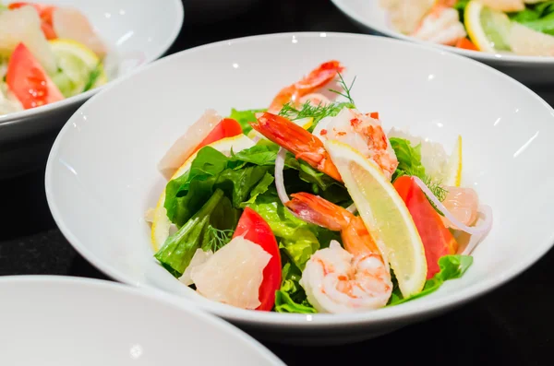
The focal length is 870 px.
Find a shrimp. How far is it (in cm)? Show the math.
Position in the image: (331, 128)
Endpoints: (252, 126), (392, 150)
Size in the image = sqrt((392 - 252)**2 + (150 - 126)**2) = 142 px
True size ~ 6.5 cm
Distance = focal length * true size / size in the image = 870 * 6.5 / 142 = 39.8 cm
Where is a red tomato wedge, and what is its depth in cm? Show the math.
Position in the image: (269, 245)
Endpoints: (249, 207), (272, 307)
Size in the image = sqrt((272 - 249)**2 + (307 - 207)**2) = 103 px
True size ~ 4.4 cm
Distance = focal length * true size / size in the image = 870 * 4.4 / 103 = 37.2 cm
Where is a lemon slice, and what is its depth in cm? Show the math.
Position in the image: (382, 216)
Endpoints: (334, 140), (421, 289)
Size in the image = sqrt((421 - 334)**2 + (289 - 140)**2) = 173 px
True size ~ 7.5 cm
Distance = focal length * true size / size in the image = 870 * 7.5 / 173 = 37.7 cm
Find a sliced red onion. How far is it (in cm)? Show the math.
Position in the image: (452, 218)
Endpoints: (412, 177), (487, 231)
Size in the image = sqrt((487 - 412)**2 + (231 - 177)**2) = 92 px
True size ~ 4.1 cm
Distance = focal length * true size / size in the image = 870 * 4.1 / 92 = 38.8 cm
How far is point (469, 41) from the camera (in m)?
0.545
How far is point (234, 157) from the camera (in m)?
0.405
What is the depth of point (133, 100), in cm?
44.6
